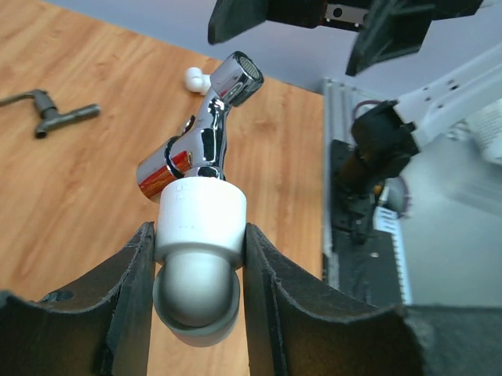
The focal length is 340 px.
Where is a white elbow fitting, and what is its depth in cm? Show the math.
Location: (201, 226)
Opposite edges: (191, 344), (205, 177)
Span in pixels = sqrt((205 - 191)^2 + (344 - 177)^2) = 168 px
True span: about 6.2 cm
Distance from the camera = focal length * true span / span in pixels = 340 * 6.2 / 168 = 12.5 cm
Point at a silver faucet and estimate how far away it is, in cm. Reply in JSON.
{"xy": [189, 156], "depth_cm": 16.4}
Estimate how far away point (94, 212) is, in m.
0.445
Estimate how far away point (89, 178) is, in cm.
47.4
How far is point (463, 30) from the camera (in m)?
0.628
